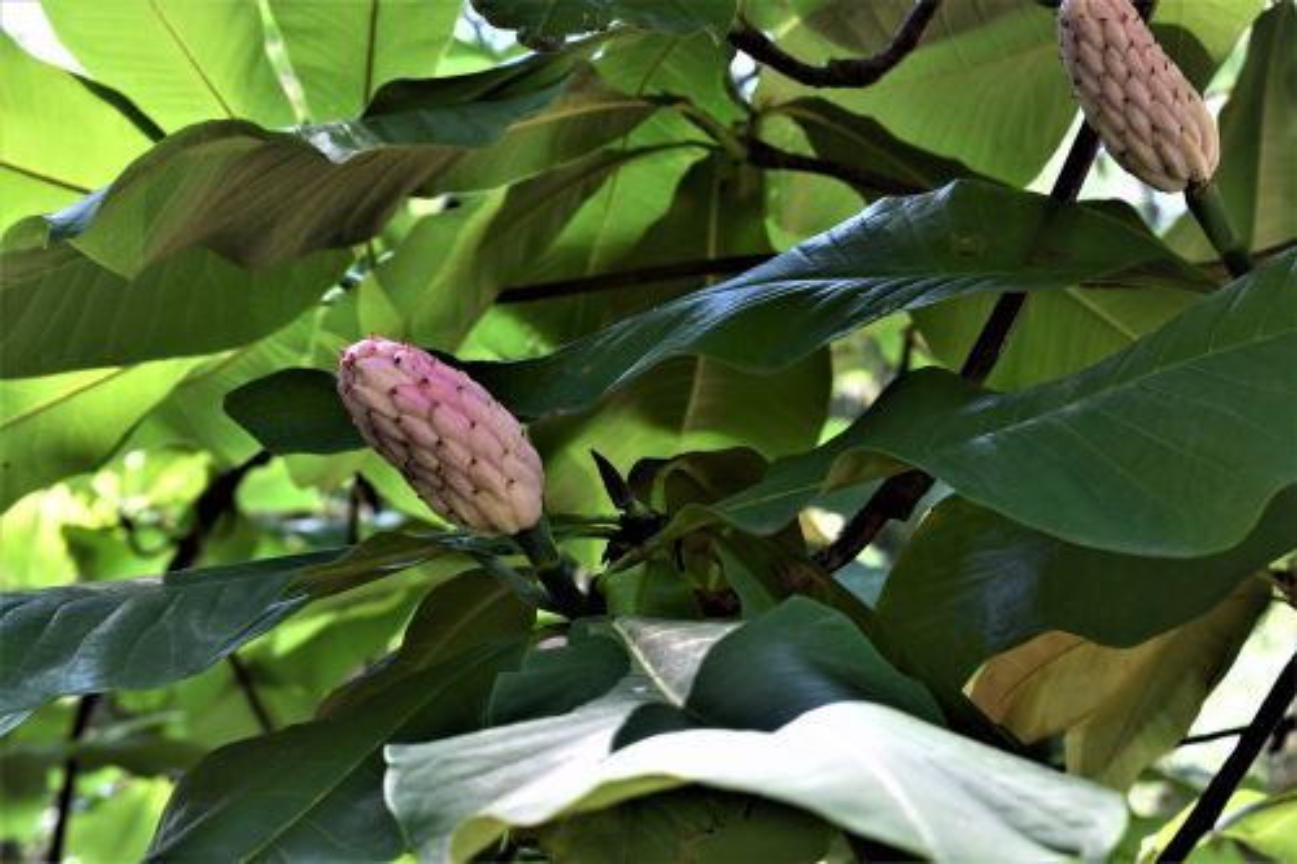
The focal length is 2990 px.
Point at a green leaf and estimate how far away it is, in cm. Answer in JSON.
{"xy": [852, 286], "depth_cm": 129.1}
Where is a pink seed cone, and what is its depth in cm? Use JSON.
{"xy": [444, 437], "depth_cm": 118.9}
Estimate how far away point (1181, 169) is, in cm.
132.8
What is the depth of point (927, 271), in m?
1.301
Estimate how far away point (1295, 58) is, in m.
1.586
